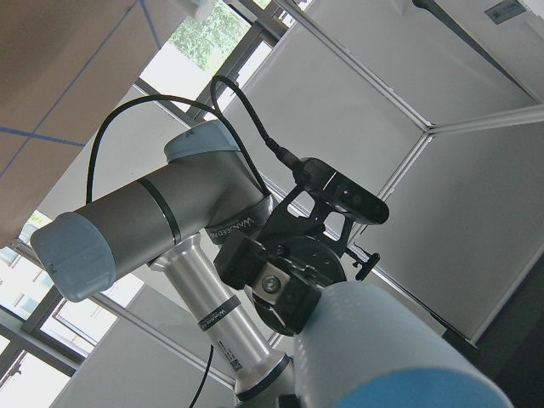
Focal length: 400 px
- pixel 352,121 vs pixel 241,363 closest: Pixel 241,363.
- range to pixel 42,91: 0.8 m.
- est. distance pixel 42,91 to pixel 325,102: 2.1 m.
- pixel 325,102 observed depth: 2.7 m.
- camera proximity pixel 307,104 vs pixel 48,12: Pixel 48,12.
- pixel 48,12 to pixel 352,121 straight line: 2.3 m.
